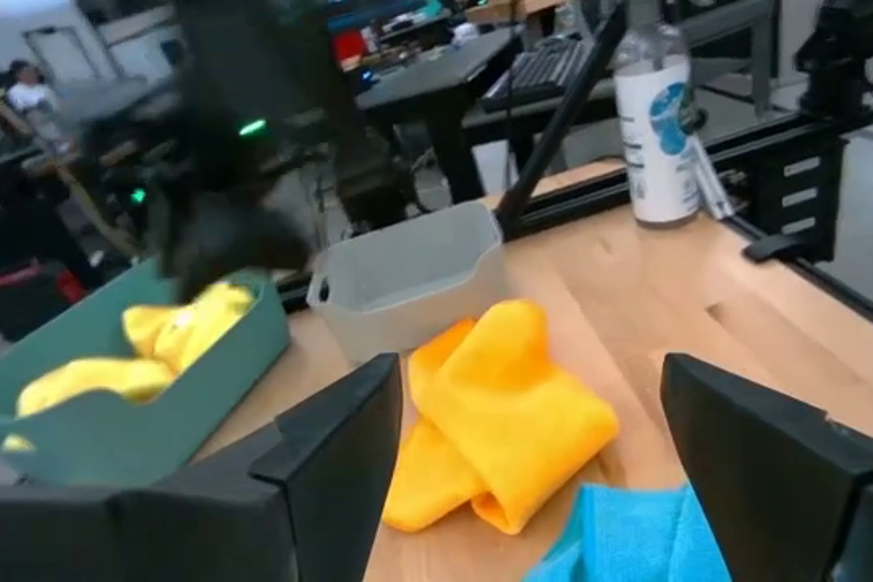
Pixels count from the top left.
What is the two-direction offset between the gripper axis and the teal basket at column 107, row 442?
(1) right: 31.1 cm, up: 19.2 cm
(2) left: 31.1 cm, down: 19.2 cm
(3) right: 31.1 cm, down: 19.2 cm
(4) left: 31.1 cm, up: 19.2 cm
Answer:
(2) left: 31.1 cm, down: 19.2 cm
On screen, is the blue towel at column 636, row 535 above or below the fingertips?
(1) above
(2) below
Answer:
(2) below
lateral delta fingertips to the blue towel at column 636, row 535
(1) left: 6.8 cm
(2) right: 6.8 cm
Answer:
(2) right: 6.8 cm
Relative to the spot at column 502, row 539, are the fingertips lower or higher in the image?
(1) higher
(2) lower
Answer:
(1) higher
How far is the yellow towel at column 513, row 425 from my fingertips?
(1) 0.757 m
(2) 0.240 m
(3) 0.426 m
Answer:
(2) 0.240 m
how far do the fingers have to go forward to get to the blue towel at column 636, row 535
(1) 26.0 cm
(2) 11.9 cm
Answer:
(2) 11.9 cm
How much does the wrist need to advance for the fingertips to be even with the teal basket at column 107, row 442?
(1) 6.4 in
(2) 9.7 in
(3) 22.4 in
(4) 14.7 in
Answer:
(2) 9.7 in
